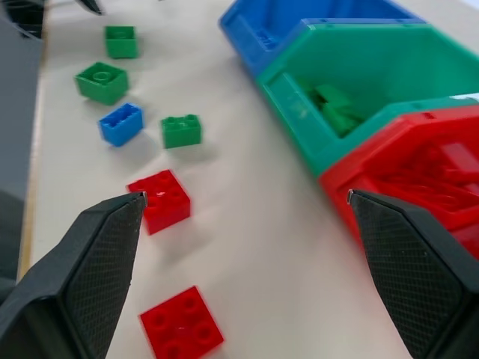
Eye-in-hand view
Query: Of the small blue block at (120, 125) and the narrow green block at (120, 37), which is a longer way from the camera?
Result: the narrow green block
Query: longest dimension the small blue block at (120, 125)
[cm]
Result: 3.7 centimeters
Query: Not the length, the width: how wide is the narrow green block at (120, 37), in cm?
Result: 3.1 centimeters
